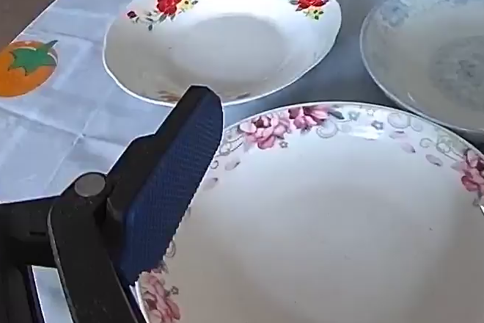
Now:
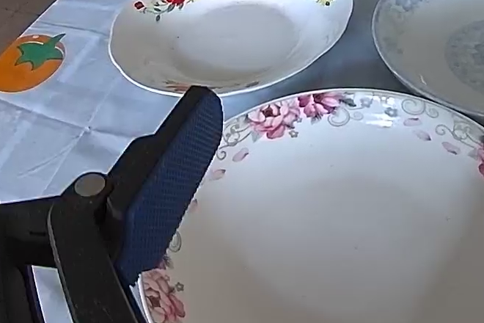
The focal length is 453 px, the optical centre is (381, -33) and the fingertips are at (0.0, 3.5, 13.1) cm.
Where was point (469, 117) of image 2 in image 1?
[452, 131]
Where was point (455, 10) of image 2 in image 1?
[440, 27]
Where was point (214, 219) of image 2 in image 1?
[208, 225]
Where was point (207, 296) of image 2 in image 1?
[201, 299]
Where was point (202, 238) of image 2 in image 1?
[196, 244]
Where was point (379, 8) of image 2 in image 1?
[367, 23]
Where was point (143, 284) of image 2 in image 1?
[140, 287]
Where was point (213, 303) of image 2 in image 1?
[208, 307]
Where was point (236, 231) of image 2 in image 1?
[229, 238]
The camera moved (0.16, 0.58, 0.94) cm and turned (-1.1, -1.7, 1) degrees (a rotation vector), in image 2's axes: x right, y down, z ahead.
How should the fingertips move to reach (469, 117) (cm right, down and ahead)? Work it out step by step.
Match in image 1: (452, 131)
Lens distortion: too large to triangulate
Depth by eye ~ 21.1 cm
Right of the camera ~ 4.3 cm
Down from the camera ~ 7.4 cm
From the fingertips = (right, down, depth) - fingertips = (4.3, 7.4, 21.1) - (0.0, 3.5, 13.1) = (4.3, 3.9, 8.0) cm
Would closing now pinch that exact spot? no
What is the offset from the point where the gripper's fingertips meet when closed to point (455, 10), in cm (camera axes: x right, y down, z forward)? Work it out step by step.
Match in image 1: (440, 27)
Lens distortion: small
With the camera's turn undone = (440, 27) rotated by (1.1, 1.7, -1) degrees = (455, 17)
Shift in y = 17 - 10 = 7 px, too small to triangulate
Depth by eye ~ 33.4 cm
Right of the camera = (x - centre x) * depth / focal length = (455 - 381) * 33.4 / 453 = 5.5 cm
Down from the camera = (y - centre y) * depth / focal length = (10 - (-33)) * 33.4 / 453 = 3.2 cm
From the fingertips = (right, down, depth) - fingertips = (5.5, 3.2, 33.4) - (0.0, 3.5, 13.1) = (5.5, -0.3, 20.3) cm
Would closing now pinch that exact spot? no
